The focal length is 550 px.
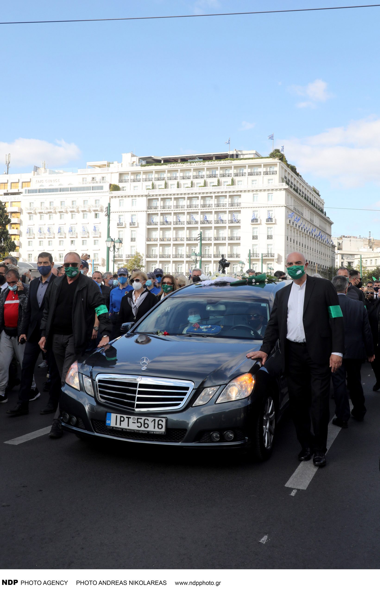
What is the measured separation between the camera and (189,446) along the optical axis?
442 cm

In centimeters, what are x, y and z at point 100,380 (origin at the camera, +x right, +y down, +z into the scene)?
(-77, 74, 475)

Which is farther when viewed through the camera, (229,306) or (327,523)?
(229,306)

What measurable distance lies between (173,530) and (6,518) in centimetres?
113

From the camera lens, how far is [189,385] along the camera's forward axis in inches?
176

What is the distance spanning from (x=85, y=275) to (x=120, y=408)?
245 cm

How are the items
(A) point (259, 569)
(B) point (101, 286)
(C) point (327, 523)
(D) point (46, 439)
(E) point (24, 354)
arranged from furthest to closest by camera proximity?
(B) point (101, 286), (E) point (24, 354), (D) point (46, 439), (C) point (327, 523), (A) point (259, 569)

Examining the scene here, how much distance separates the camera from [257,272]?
15.1 meters

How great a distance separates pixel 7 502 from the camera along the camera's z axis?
3904 mm

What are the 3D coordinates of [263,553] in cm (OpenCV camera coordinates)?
(42, 148, 315)

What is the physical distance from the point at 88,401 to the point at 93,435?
0.29 m

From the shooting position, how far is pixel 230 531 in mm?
3463

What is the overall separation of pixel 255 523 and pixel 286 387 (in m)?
2.46

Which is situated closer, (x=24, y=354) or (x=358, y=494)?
(x=358, y=494)

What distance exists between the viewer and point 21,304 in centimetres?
760

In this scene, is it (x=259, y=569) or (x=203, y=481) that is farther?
(x=203, y=481)

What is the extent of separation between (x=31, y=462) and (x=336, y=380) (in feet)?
12.2

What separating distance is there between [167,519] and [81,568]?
2.61 feet

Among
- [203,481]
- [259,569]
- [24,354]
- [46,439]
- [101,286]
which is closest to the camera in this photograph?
[259,569]

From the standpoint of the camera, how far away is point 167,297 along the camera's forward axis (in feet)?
21.8

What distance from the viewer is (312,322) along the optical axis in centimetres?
482

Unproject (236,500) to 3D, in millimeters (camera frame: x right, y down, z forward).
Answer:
(340, 1498, 4008)

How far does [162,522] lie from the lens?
3.58 meters
